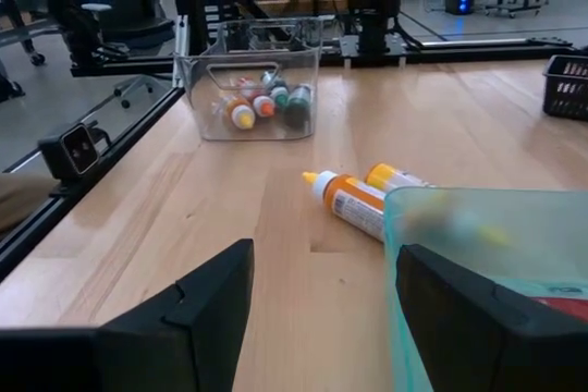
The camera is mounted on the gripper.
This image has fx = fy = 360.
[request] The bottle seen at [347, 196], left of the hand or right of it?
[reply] right
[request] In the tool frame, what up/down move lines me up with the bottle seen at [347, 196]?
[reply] 49 mm down
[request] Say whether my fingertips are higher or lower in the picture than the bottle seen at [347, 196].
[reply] lower
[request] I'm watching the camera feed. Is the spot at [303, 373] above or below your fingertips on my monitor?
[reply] below
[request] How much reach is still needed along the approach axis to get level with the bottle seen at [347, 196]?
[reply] 176 mm
